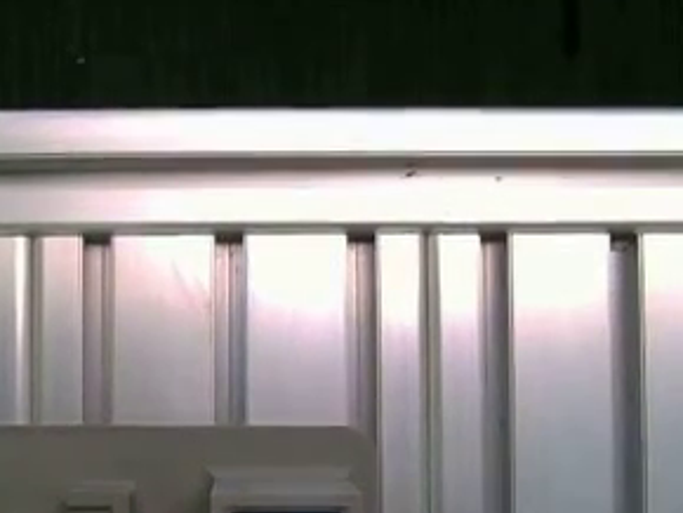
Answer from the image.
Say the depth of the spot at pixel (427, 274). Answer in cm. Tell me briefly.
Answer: Depth: 28.6 centimetres.
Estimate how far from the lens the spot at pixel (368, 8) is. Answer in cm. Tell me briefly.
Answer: Its depth is about 114.0 centimetres.
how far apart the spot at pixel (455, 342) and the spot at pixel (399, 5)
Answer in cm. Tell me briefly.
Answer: approx 92.0 centimetres
